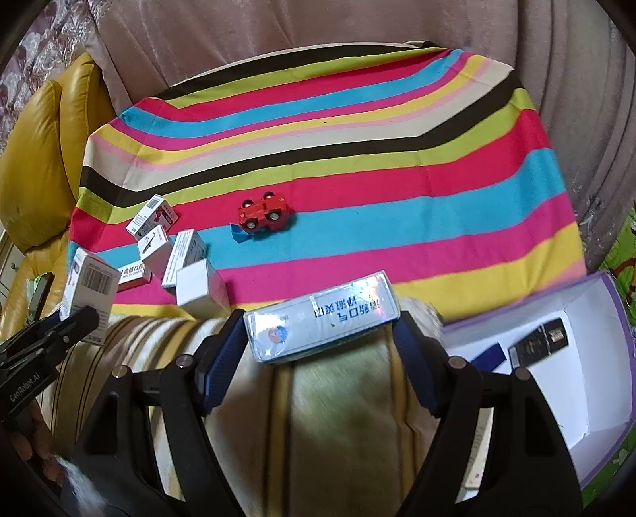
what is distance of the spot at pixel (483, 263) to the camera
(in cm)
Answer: 20.3 cm
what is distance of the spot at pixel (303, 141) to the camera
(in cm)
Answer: 38.6 cm
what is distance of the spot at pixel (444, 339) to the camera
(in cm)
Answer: 17.6 cm
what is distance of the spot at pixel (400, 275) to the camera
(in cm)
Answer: 21.2 cm
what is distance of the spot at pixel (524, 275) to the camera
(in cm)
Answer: 18.3 cm
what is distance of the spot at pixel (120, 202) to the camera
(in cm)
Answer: 37.0 cm
